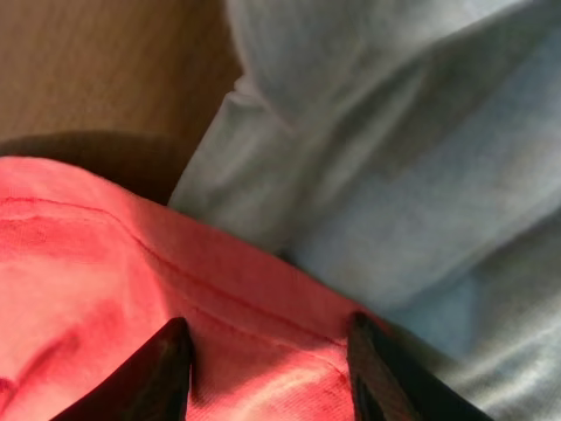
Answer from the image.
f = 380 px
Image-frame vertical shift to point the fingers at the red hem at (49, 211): up
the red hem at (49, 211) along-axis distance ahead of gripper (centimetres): 3.2
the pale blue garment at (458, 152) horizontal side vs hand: right
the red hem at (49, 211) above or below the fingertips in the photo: above
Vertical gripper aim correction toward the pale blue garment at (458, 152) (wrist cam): up
